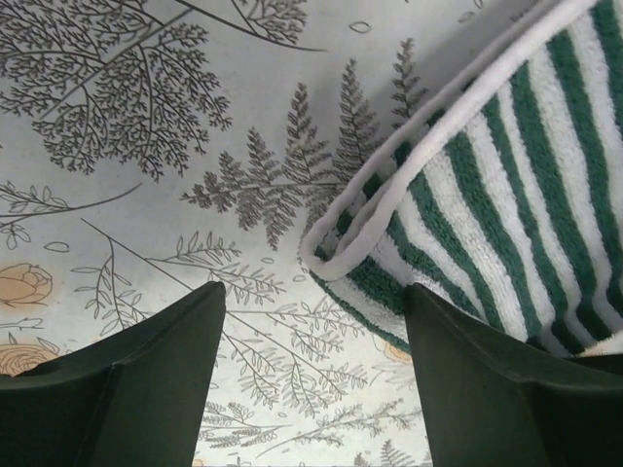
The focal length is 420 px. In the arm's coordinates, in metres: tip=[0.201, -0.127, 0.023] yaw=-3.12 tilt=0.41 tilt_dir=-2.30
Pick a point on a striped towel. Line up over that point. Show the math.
Striped towel: pixel (568, 175)
Spot straight below the gripper: (298, 256)
Gap right in the picture ≈ 0.100 m
Gap up in the picture ≈ 0.032 m
Picture right, in the arm's axes = (cos(yaw), sin(yaw)) = (cos(-3.12), sin(-3.12)) = (-1.000, -0.022)
Picture up, in the arm's axes = (-sin(yaw), cos(yaw)) = (0.022, -1.000)
Move = gap right × picture right + gap up × picture up = 0.100 × (-1.000, -0.022) + 0.032 × (0.022, -1.000) = (-0.099, -0.034) m
Target = tip + move = (0.201, -0.127) + (-0.099, -0.034) = (0.102, -0.161) m
Length of the move = √((-0.099)² + (-0.034)²) = 0.105 m
Lined up before moving (within 0.02 m)? 0.105 ≥ 0.02, so no
